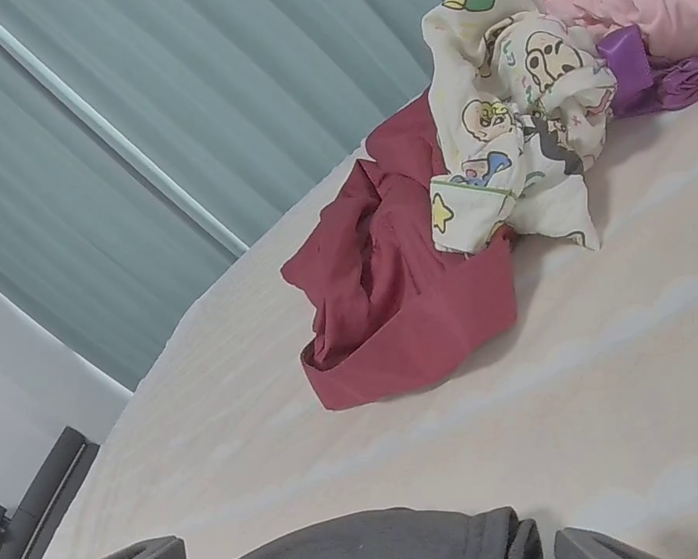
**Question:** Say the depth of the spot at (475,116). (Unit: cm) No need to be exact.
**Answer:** About 24 cm.

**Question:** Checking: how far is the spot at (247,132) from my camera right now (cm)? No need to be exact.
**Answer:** About 156 cm.

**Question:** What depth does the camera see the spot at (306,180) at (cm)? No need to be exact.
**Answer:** About 164 cm.

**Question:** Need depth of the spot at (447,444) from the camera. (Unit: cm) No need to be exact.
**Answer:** About 19 cm.

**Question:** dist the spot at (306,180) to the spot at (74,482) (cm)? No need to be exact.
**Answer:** About 215 cm.

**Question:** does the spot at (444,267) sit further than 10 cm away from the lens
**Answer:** Yes.

